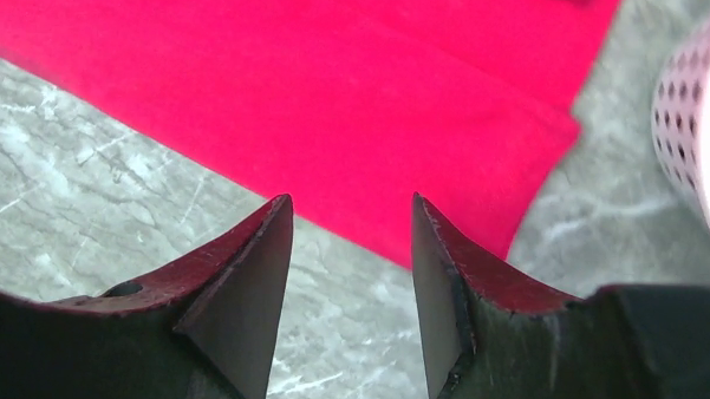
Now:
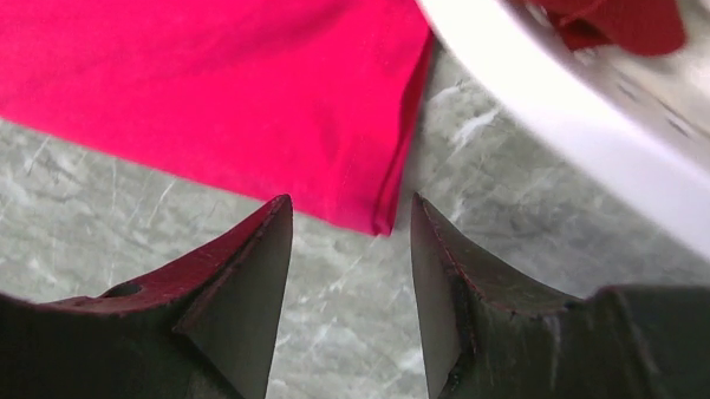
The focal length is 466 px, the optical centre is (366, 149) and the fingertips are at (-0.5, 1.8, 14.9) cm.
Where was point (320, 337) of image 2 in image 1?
[373, 377]
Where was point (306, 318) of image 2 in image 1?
[365, 358]
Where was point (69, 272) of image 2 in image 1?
[92, 275]
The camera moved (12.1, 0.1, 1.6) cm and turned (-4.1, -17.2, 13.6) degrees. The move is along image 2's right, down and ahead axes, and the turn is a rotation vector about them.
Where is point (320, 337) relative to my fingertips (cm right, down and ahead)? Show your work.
Match in image 1: (373, 377)
Lens distortion: small
Without the rotation = (373, 377) rotated by (4.1, 17.2, -13.6) degrees = (567, 326)
Parallax in x = 567 − 320 = 247 px
Pixels from centre = 567 − 366 = 201 px
Depth = (focal length × move right − pixels from centre × move ahead) ÷ parallax = (466 × 12.1 − 201 × 1.6) ÷ 247 = (5638.6 − 321.6) ÷ 247 = 5317 ÷ 247 = 21.5 cm
Right of the camera = (x − centre x) × depth ÷ focal length = (320 − 366) × 21.5 ÷ 466 = -2.1 cm
Down from the camera = (y − centre y) × depth ÷ focal length = (337 − 149) × 21.5 ÷ 466 = 8.7 cm
From the fingertips = (right, down, depth) − fingertips = (-2.1, 8.7, 21.5) − (-0.5, 1.8, 14.9) = (-1.6, 6.9, 6.6) cm
Would the fingertips close on that exact spot? no
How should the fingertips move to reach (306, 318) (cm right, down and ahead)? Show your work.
Match in image 1: (365, 358)
Lens distortion: small
Without the rotation = (365, 358) rotated by (4.1, 17.2, -13.6) degrees = (554, 308)
Parallax in x = 554 − 306 = 248 px
Pixels from centre = 554 − 366 = 188 px
Depth = (focal length × move right − pixels from centre × move ahead) ÷ parallax = (466 × 12.1 − 188 × 1.6) ÷ 248 = (5638.6 − 300.8) ÷ 248 = 5337.8 ÷ 248 = 21.5 cm
Right of the camera = (x − centre x) × depth ÷ focal length = (306 − 366) × 21.5 ÷ 466 = -2.8 cm
Down from the camera = (y − centre y) × depth ÷ focal length = (318 − 149) × 21.5 ÷ 466 = 7.8 cm
From the fingertips = (right, down, depth) − fingertips = (-2.8, 7.8, 21.5) − (-0.5, 1.8, 14.9) = (-2.3, 6.0, 6.6) cm
Would the fingertips close on that exact spot? no
